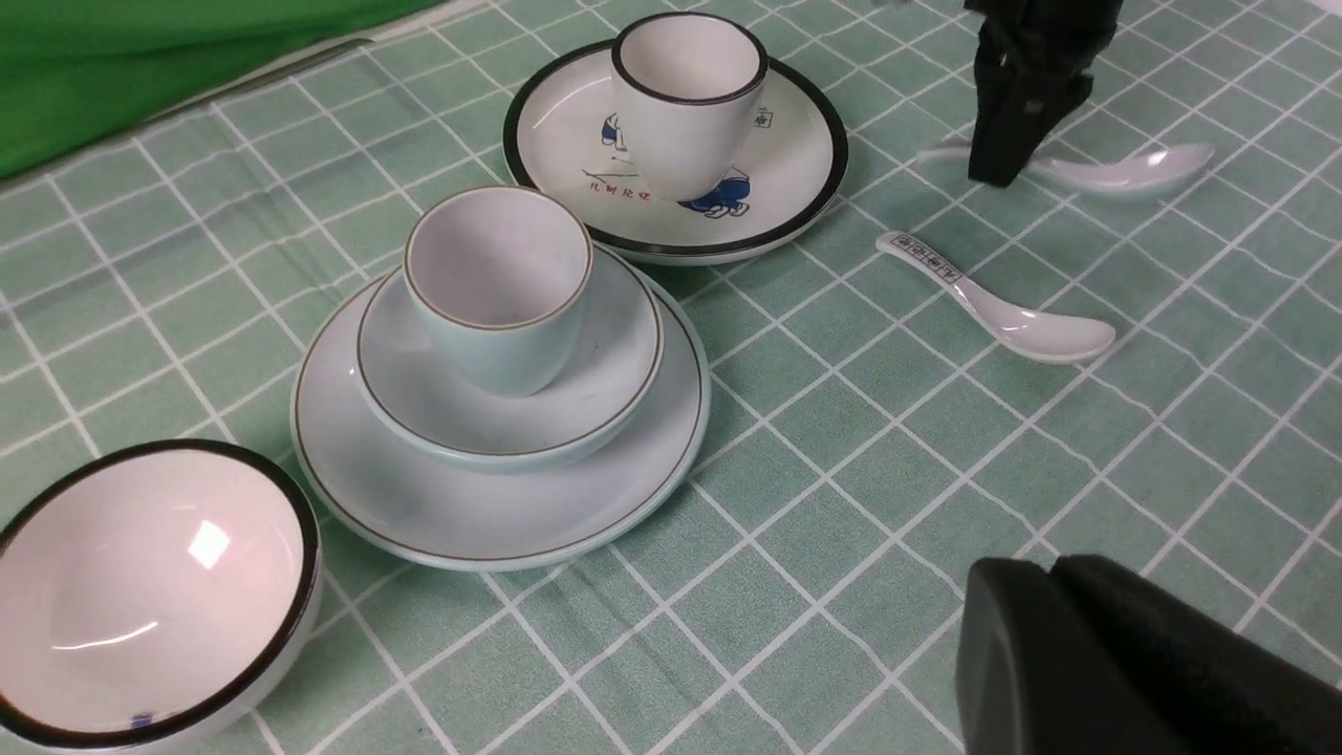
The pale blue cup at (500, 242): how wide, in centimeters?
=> The physical width of the pale blue cup at (500, 242) comes out to 6.9 cm.
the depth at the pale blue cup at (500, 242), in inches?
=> The estimated depth of the pale blue cup at (500, 242) from the camera is 15.6 in.
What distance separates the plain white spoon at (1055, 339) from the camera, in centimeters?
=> The plain white spoon at (1055, 339) is at a depth of 45.7 cm.
